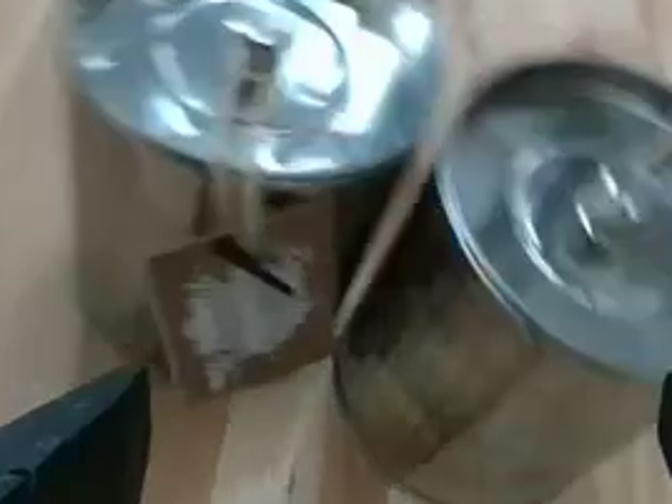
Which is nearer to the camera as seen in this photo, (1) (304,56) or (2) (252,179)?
(2) (252,179)

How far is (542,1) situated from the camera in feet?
1.095

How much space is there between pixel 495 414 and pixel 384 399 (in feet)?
0.112

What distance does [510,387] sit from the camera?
0.157m

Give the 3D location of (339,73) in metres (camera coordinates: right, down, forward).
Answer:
(0.001, -0.036, 0.165)

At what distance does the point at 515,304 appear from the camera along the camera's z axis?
5.61 inches

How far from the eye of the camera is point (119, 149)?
14.8 cm

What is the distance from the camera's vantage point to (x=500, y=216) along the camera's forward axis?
15.3cm

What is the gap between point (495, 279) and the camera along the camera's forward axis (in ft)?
0.473

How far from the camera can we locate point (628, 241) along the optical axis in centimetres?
16.0

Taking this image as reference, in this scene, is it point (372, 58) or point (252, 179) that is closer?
point (252, 179)

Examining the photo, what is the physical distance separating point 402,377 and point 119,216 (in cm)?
7.1

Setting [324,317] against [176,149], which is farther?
[324,317]

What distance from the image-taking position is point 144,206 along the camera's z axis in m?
0.154

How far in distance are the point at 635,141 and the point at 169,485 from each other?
13.4 cm

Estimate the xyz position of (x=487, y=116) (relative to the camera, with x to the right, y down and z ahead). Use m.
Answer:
(0.031, -0.027, 0.166)

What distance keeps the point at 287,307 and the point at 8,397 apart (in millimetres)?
84

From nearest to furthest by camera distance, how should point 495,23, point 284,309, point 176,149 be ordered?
point 176,149, point 284,309, point 495,23

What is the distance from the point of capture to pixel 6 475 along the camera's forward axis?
7.5 centimetres

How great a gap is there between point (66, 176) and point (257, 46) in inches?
3.93

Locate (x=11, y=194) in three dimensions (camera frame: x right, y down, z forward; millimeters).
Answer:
(-92, -16, 231)

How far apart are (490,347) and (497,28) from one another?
0.198 meters

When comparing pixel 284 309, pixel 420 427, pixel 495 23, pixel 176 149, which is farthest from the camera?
pixel 495 23
